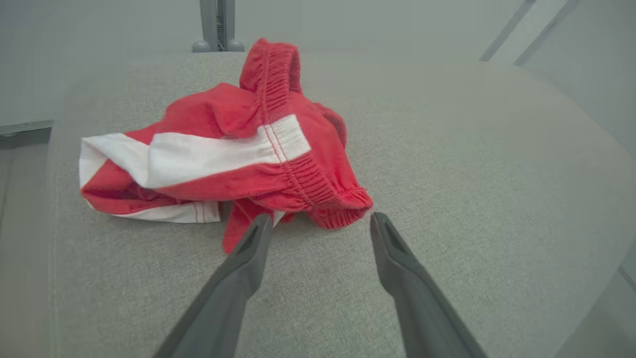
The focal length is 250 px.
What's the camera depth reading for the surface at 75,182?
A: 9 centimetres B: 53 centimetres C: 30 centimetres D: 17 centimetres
D: 17 centimetres
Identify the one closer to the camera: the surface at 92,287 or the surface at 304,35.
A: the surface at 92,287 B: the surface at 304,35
A: the surface at 92,287
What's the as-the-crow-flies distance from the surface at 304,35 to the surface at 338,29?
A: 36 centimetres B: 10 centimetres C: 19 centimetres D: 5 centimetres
B: 10 centimetres
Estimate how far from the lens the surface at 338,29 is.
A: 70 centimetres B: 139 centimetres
A: 70 centimetres
